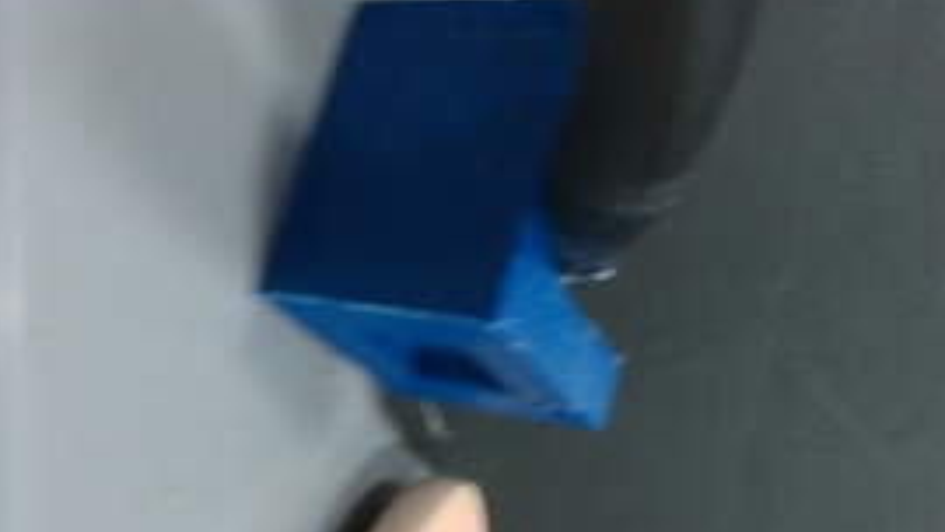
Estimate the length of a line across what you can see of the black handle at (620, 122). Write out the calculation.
Real size ≈ 1.5 cm
Endpoints: (570, 112), (707, 139)
Size in the image = √((707 - 570)² + (139 - 112)²) = 140 px
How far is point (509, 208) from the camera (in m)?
0.139
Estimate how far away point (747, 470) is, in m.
0.409
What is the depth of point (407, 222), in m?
0.145
